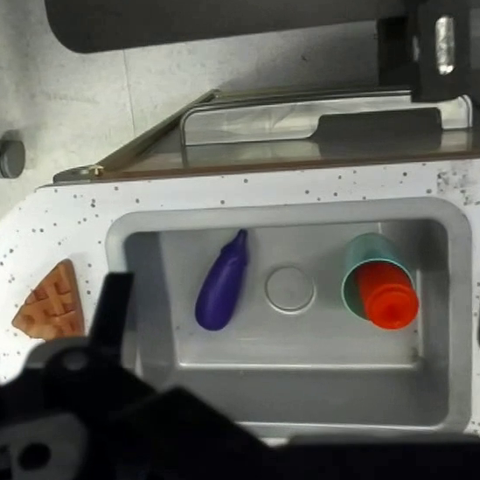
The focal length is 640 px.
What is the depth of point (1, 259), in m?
0.51
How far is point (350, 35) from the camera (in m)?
0.92
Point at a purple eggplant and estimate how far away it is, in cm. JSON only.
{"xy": [222, 283], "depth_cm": 52.6}
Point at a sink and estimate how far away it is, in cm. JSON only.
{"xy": [290, 216], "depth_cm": 44.0}
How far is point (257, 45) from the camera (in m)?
0.96
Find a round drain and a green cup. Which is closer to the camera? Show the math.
Round drain: at (290, 288), depth ≈ 53.4 cm
Green cup: at (368, 248), depth ≈ 47.0 cm
Comparison: 47.0 < 53.4
Closer: green cup
